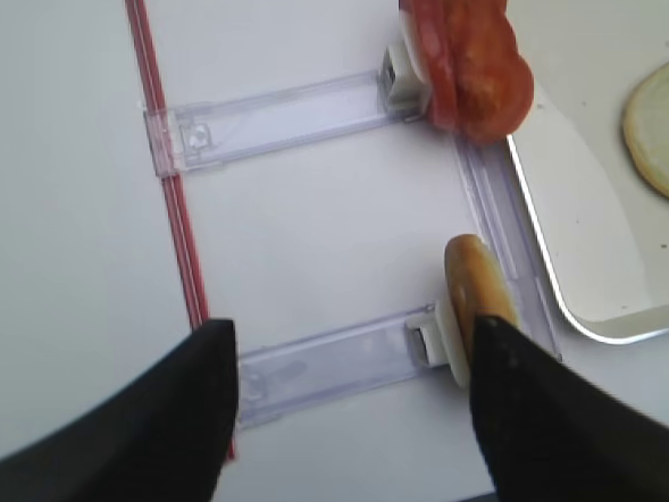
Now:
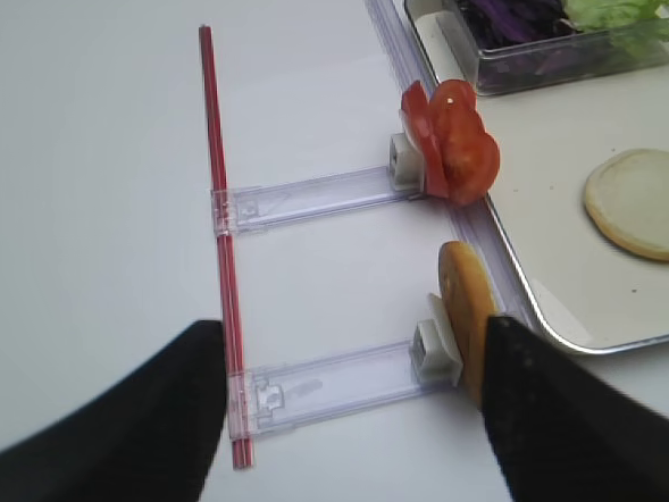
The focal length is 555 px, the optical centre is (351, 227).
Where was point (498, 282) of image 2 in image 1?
[509, 238]
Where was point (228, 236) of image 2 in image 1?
[176, 177]
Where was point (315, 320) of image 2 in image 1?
[293, 290]
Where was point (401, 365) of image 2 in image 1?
[394, 343]
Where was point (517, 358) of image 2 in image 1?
on the gripper
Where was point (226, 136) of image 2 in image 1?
[156, 16]
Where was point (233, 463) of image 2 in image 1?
hidden
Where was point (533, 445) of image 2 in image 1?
on the gripper
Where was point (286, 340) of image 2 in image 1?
[261, 315]
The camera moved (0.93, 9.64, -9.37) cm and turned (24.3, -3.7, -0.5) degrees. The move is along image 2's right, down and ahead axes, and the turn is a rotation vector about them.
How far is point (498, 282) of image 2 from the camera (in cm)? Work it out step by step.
Same point in image 1: (509, 238)
Lens distortion: small
With the camera's turn undone = (509, 238) rotated by (-24.3, 3.7, 0.5) degrees = (568, 496)
Shift in y = 496 - 282 = 214 px
Pixels from centre = 496 - 227 = 269 px
Depth = (focal length * move down - pixels from centre * move ahead) / shift = (555 * 9.64 - 269 * (-9.37)) / 214 = (5350.2 - (-2520.53)) / 214 = 7870.73 / 214 = 36.8 cm
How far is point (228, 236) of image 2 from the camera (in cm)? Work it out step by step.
Same point in image 1: (176, 177)
Lens distortion: small
With the camera's turn undone = (176, 177) rotated by (-24.3, 3.7, 0.5) degrees = (206, 417)
Shift in y = 417 - 236 = 181 px
Pixels from centre = 417 - 227 = 190 px
Depth = (focal length * move down - pixels from centre * move ahead) / shift = (555 * 9.64 - 190 * (-9.37)) / 181 = (5350.2 - (-1780.3)) / 181 = 7130.5 / 181 = 39.4 cm
